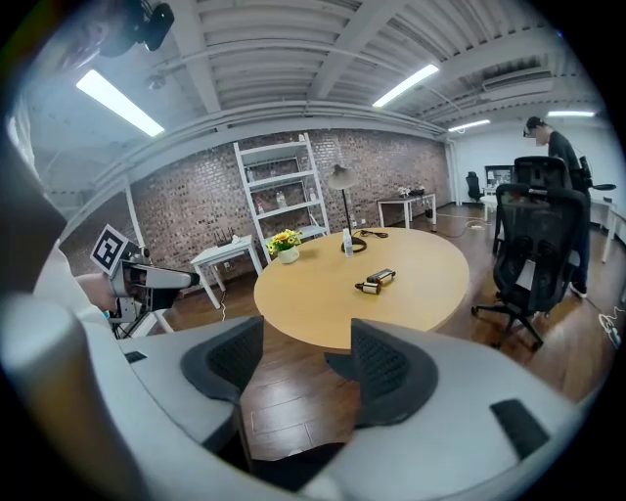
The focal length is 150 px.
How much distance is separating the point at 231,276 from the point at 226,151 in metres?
2.224

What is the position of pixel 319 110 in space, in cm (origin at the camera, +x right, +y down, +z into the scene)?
(16.7, -234.1, 200.9)

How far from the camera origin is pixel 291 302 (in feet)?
1.620

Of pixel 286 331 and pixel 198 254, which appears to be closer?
pixel 286 331

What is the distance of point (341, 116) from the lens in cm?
246.4

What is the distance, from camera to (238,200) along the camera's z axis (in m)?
2.304

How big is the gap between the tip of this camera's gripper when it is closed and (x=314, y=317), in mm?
336

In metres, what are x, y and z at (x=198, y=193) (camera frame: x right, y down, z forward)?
(-1.887, -0.881, 2.063)

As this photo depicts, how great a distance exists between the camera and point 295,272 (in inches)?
28.06

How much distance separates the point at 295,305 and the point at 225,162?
8.757ft

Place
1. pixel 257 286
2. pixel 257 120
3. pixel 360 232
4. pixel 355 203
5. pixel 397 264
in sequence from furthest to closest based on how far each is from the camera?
pixel 355 203 > pixel 257 120 > pixel 360 232 > pixel 257 286 > pixel 397 264

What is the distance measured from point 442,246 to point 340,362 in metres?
0.919

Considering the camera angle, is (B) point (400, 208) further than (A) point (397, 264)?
Yes

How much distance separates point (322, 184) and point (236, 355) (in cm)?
290.7

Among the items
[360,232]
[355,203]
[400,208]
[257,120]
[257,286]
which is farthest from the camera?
[400,208]

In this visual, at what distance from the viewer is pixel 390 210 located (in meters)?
3.317

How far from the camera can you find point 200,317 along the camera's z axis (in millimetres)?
1668

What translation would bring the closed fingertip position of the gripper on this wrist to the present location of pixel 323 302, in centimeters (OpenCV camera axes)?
(5.1, 13.3, 35.0)

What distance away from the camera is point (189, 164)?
1902 mm

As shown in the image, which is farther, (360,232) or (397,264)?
(360,232)

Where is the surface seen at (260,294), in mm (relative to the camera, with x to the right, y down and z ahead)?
(-208, 206, 589)

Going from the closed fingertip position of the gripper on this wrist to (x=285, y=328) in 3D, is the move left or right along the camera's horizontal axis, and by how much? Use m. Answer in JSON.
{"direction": "left", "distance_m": 0.063}

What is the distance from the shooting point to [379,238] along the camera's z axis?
87.5 centimetres

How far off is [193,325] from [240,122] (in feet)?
10.684

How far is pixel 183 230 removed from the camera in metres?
2.091

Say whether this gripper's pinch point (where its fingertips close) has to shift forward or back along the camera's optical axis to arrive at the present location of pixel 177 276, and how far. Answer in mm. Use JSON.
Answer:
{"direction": "forward", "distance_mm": 81}

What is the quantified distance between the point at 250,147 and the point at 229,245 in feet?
5.602
